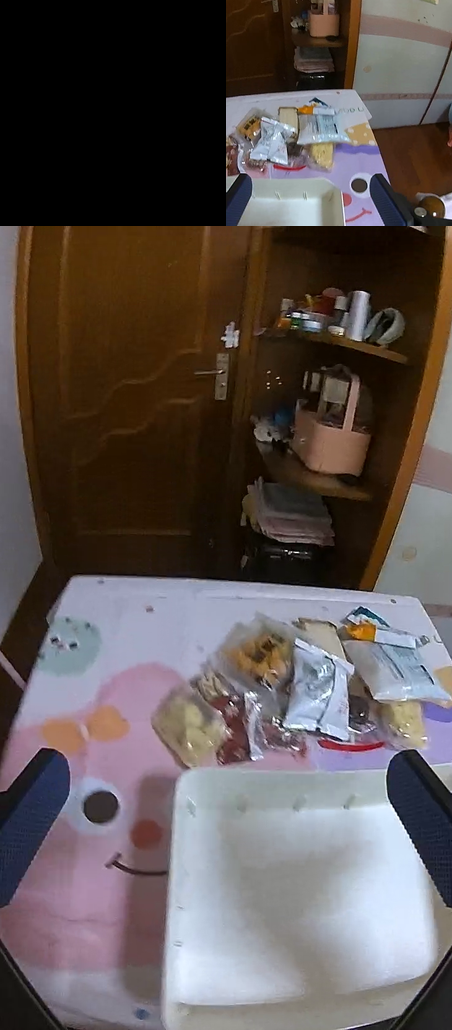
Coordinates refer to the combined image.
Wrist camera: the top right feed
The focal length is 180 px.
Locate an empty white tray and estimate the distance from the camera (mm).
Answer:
(333, 217), 305 mm

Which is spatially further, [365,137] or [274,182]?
[365,137]

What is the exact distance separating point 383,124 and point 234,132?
1.187m

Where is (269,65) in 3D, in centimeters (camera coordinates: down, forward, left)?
(-45.6, 152.8, 63.4)

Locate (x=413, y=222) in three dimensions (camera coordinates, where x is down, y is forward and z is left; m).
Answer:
(0.052, 0.069, -0.039)

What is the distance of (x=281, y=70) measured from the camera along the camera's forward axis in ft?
5.208

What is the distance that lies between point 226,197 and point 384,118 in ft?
4.515

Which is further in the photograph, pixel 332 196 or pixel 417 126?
pixel 417 126

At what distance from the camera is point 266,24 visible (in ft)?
4.140

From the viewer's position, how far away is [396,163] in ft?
4.012

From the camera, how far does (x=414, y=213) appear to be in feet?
0.245

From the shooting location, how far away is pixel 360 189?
0.380m

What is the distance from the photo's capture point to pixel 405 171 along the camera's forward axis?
1.180 metres

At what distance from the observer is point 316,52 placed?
1319 millimetres

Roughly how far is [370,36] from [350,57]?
0.167 m

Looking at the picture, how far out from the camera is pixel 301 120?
49.5cm

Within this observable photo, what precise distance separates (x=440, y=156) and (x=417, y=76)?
27.67 inches

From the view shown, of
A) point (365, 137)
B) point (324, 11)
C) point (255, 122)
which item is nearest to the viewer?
point (255, 122)
